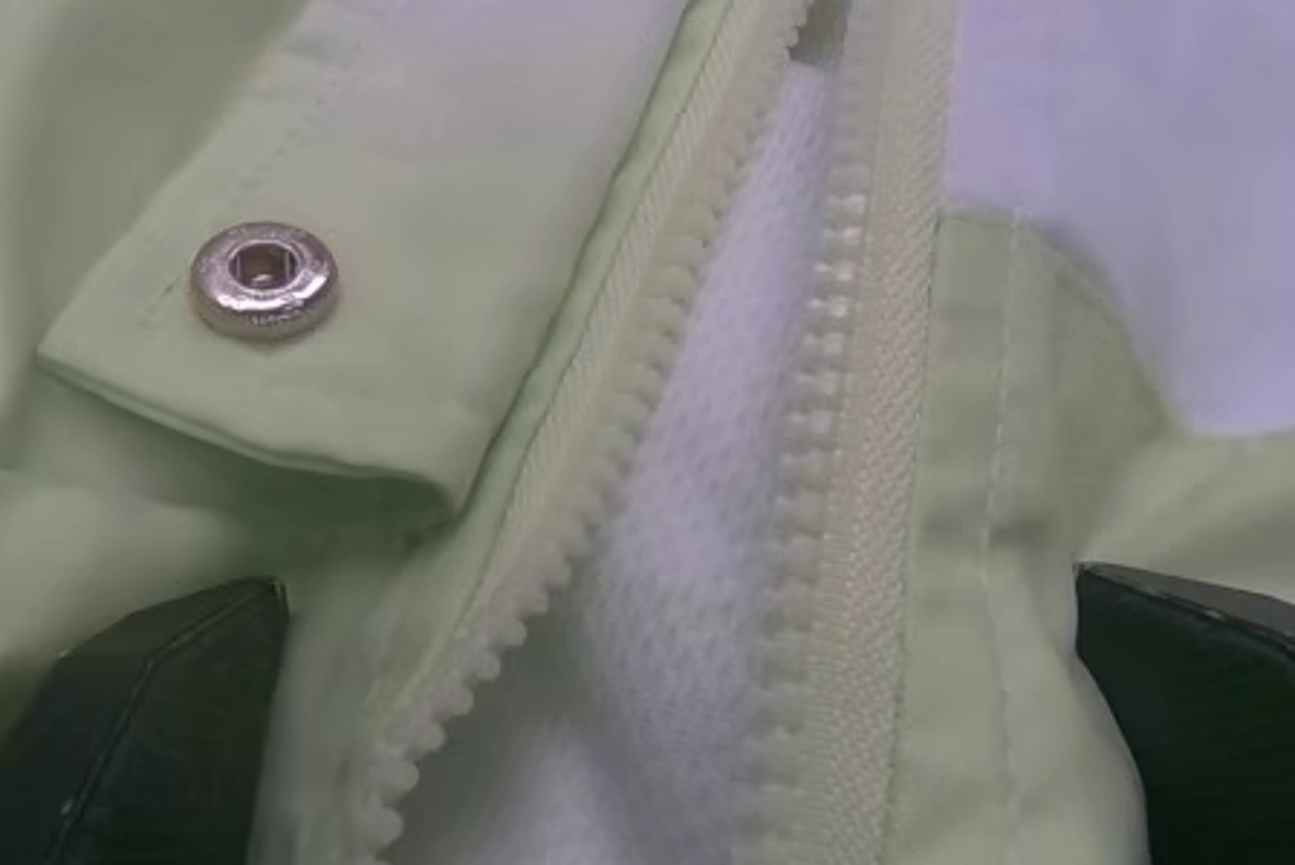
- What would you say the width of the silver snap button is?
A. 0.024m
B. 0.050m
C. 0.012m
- C
